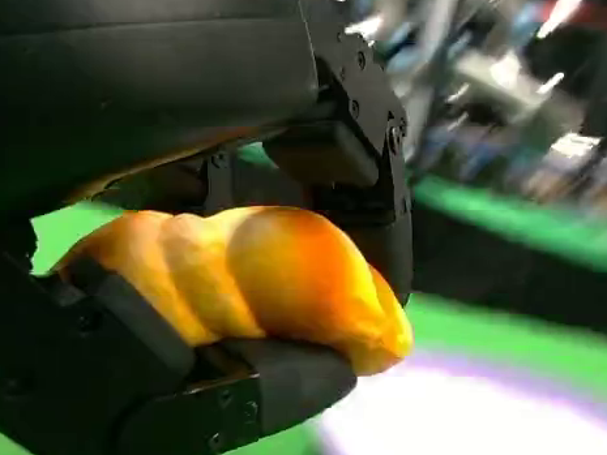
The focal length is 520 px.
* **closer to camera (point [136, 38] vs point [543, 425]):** Point [136, 38].
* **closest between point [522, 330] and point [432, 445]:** Point [432, 445].
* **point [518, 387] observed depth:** 31.2cm.
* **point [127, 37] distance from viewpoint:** 6.5cm.
